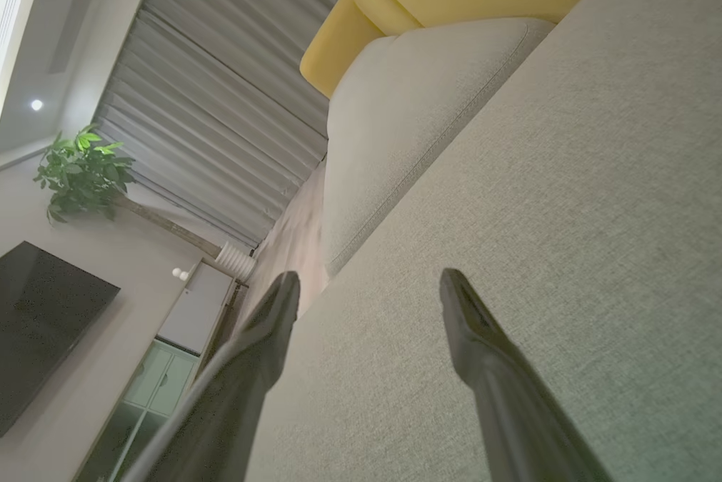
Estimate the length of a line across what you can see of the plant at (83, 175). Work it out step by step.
Actual size ≈ 81.5 cm
Edges: (58, 221), (104, 140)
Size in pixels = √((104 - 58)² + (221 - 140)²) = 93 px
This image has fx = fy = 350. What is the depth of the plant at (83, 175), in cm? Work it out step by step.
Depth = focal length · actual size / size in pixels = 350 · 81.5 / 93 = 306.7 cm
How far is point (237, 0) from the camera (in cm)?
305.8
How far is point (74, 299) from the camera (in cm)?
240.5
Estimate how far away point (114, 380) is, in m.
2.26
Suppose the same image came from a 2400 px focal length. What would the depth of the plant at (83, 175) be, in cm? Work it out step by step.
Depth = focal length · actual size / size in pixels = 2400 · 81.5 / 93 = 2103.2 cm
